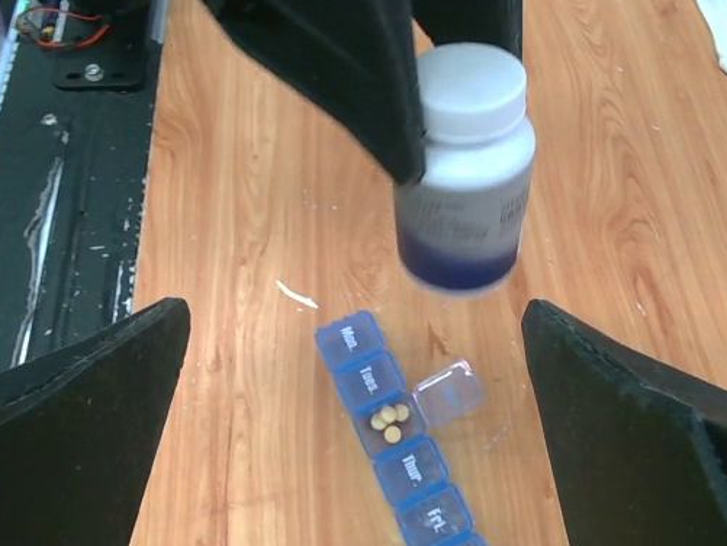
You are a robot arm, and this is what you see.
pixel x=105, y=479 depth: 11.1cm
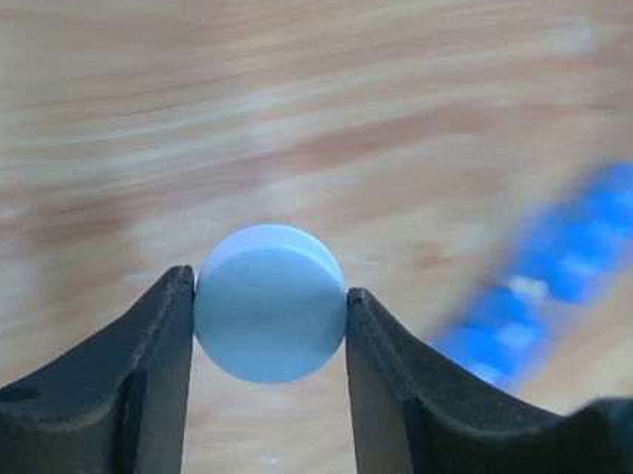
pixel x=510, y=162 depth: 30.7cm
